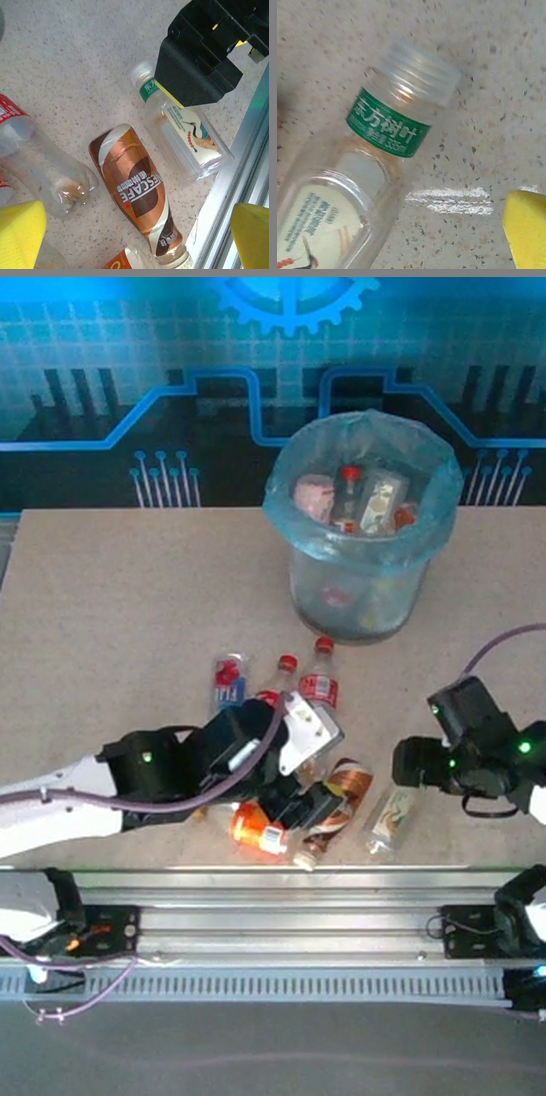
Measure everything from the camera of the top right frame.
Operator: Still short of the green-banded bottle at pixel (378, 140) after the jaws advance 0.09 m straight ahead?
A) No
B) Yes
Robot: A
